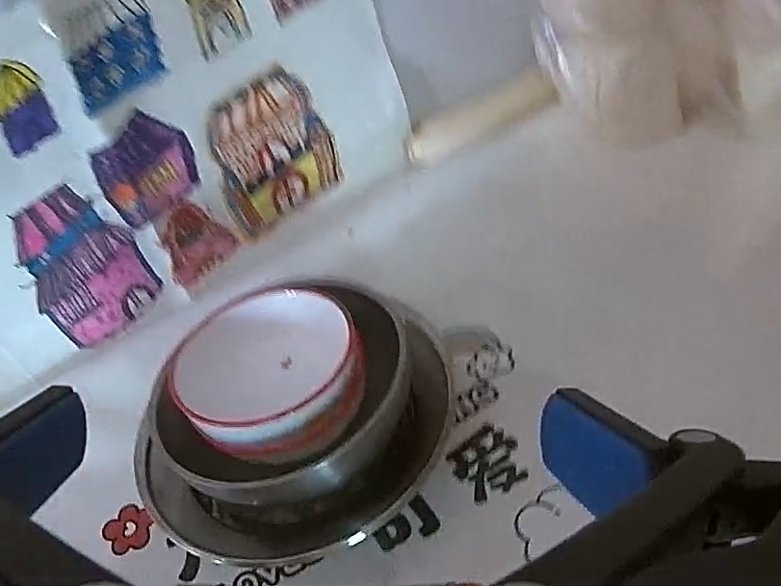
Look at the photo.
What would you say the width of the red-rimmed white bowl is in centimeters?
~8.1 cm
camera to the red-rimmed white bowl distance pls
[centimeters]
~29.8 cm
